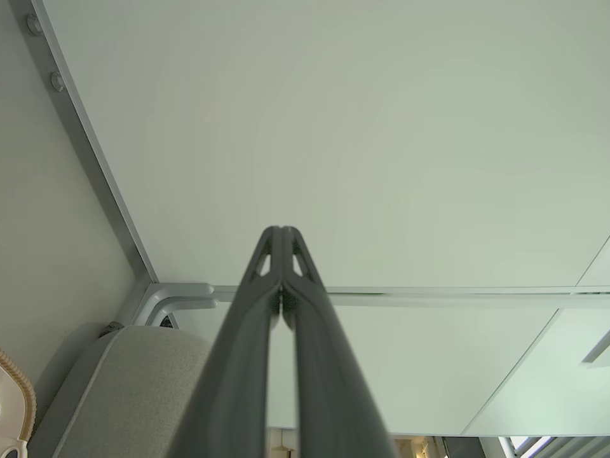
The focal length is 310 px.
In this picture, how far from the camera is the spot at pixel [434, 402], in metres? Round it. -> 1.23
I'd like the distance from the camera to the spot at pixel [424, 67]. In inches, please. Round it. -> 22
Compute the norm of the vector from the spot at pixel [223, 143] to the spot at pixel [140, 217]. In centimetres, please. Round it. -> 31
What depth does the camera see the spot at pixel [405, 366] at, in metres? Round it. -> 1.09
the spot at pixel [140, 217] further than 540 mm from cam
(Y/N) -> Y
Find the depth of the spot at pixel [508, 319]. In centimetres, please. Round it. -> 94
